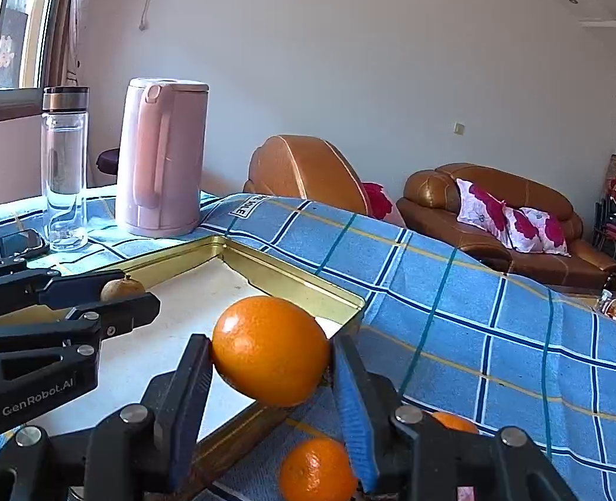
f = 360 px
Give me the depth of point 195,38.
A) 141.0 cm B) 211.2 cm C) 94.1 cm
B
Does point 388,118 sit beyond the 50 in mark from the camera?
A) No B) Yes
B
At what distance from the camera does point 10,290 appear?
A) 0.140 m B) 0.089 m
A
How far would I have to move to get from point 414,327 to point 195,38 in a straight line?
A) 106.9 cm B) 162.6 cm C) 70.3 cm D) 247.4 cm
D
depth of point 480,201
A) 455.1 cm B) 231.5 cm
B
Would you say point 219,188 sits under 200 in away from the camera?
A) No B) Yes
B
